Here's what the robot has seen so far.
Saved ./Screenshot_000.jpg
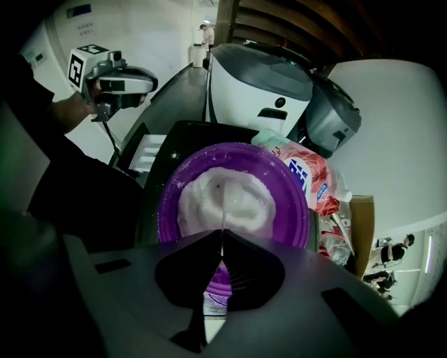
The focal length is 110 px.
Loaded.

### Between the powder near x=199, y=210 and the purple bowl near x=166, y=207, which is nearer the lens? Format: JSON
{"result": "purple bowl"}

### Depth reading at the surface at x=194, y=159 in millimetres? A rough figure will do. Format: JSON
{"result_mm": 114}

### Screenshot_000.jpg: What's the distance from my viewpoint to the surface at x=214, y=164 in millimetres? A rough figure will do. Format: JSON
{"result_mm": 152}

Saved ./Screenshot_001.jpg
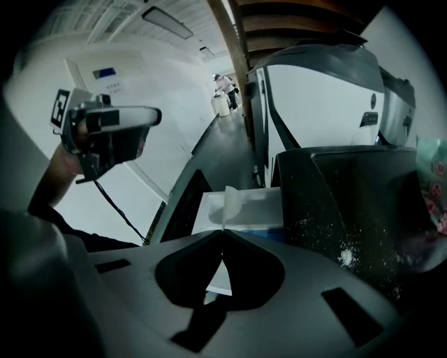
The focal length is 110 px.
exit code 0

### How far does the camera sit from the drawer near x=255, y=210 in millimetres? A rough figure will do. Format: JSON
{"result_mm": 163}

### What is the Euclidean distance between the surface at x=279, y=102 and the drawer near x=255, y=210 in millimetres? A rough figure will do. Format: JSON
{"result_mm": 408}

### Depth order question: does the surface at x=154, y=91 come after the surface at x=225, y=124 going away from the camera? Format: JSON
{"result": false}

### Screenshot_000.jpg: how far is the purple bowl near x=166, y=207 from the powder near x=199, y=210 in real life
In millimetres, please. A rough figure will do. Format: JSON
{"result_mm": 52}

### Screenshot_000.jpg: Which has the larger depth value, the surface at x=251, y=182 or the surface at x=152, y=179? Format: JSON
{"result": "surface at x=152, y=179"}

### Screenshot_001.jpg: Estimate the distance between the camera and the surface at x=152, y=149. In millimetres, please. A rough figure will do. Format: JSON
{"result_mm": 1301}

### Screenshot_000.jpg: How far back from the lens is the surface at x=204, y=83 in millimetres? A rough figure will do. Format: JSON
{"result_mm": 2084}

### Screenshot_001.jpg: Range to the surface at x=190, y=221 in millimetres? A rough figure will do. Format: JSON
{"result_mm": 180}

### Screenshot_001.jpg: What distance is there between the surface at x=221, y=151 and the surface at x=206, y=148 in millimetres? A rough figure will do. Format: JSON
{"result_mm": 434}

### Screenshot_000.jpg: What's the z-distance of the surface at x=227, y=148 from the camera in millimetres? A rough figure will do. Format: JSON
{"result_mm": 128}

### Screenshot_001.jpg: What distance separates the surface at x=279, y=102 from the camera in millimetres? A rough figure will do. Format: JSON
{"result_mm": 319}

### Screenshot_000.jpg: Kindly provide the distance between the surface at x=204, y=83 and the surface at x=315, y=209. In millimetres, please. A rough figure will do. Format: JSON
{"result_mm": 3151}

